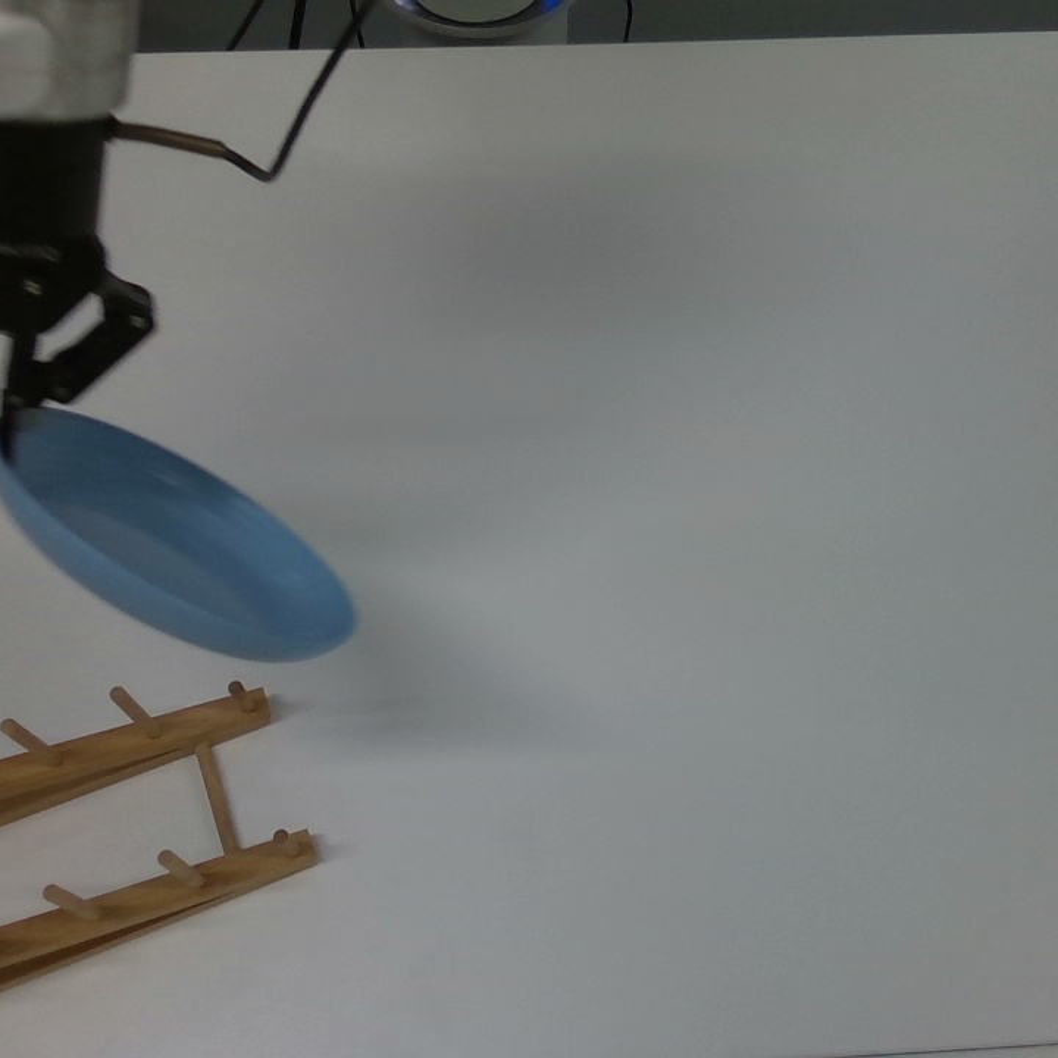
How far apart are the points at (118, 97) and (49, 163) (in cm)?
3.7
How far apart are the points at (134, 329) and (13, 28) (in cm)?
14.7
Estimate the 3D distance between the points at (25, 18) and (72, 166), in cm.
6.5
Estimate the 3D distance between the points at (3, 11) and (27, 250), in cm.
11.4
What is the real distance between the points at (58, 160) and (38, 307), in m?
0.071
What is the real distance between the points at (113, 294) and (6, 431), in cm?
8.1
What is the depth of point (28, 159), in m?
0.500
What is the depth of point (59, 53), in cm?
47.7
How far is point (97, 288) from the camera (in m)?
0.566
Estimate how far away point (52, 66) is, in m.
0.479
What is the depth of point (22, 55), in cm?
46.7
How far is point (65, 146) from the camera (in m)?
0.506
